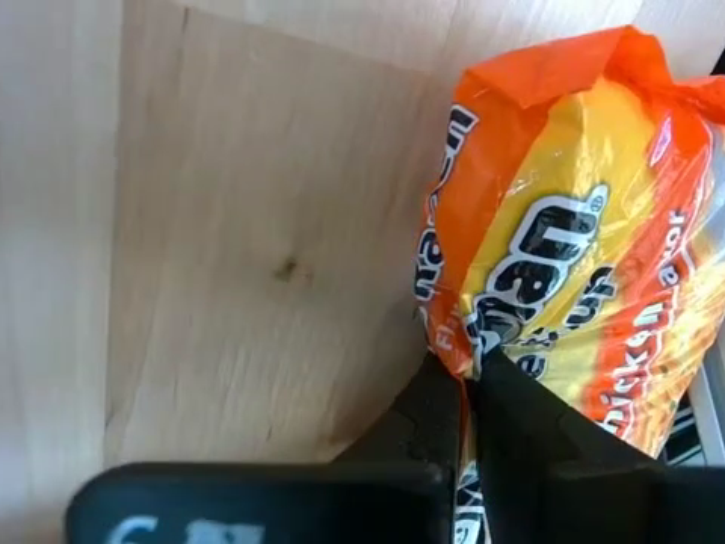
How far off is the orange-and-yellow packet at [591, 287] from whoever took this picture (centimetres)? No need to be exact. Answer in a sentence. The orange-and-yellow packet at [591, 287] sits 9 centimetres from the camera.
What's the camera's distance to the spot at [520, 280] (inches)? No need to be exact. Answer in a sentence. The distance between the lens and the spot at [520, 280] is 3 inches.
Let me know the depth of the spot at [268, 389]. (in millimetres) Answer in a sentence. Relative to the camera, the spot at [268, 389] sits at a depth of 111 millimetres.
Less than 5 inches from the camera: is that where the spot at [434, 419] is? yes
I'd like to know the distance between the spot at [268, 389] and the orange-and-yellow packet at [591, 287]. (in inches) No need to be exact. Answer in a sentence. The distance from the spot at [268, 389] to the orange-and-yellow packet at [591, 287] is 3 inches.
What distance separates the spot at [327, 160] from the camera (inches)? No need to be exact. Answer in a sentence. From the viewpoint of this photo, the spot at [327, 160] is 3 inches away.
